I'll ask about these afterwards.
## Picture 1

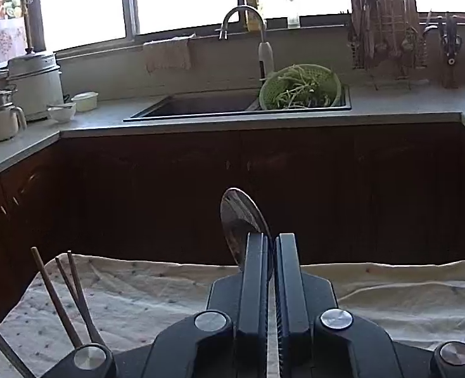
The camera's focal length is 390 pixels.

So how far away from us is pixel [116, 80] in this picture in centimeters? 186 centimeters
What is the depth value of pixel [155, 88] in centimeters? 181 centimeters
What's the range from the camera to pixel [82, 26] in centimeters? 200 centimeters
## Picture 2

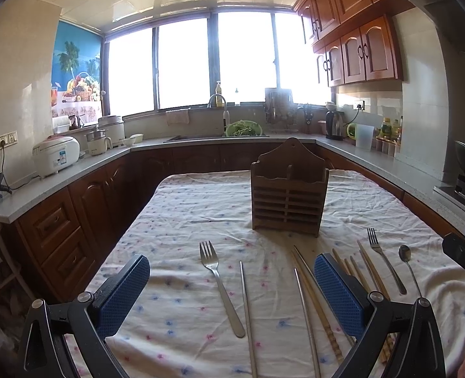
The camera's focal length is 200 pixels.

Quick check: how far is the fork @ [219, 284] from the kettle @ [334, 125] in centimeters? 151 centimeters
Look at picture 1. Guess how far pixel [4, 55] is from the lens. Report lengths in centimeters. 182 centimeters
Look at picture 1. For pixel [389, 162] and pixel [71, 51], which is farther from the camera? Pixel [71, 51]
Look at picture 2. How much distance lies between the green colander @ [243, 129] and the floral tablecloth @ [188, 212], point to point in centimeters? 127 centimeters
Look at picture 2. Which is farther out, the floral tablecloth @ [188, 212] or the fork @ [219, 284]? The floral tablecloth
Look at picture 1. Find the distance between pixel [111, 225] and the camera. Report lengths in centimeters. 152 centimeters
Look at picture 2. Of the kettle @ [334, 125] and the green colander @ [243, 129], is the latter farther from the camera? Yes
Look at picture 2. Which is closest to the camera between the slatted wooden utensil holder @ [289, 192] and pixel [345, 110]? The slatted wooden utensil holder @ [289, 192]
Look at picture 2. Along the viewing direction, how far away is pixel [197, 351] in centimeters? 17 centimeters
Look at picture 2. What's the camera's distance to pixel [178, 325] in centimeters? 20 centimeters
